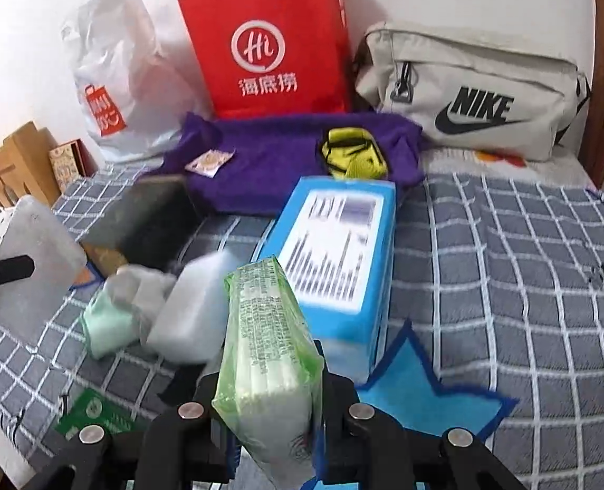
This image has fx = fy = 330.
Looking at this photo, what's the depth of the blue box at <338, 251>? Tell me briefly.

About 221 mm.

For this image, is the camera closer to the green tissue pack at <267, 356> or not, when compared with pixel <173, 331>? Reply YES or NO.

YES.

Tell me how far into the scene pixel <31, 117> sits, measured from the camera. Tell me briefly.

735 mm from the camera.

How much distance lies between pixel <172, 192> and the blue box at <338, 251>, point to point? Tell me briefly.

About 198 mm apart.

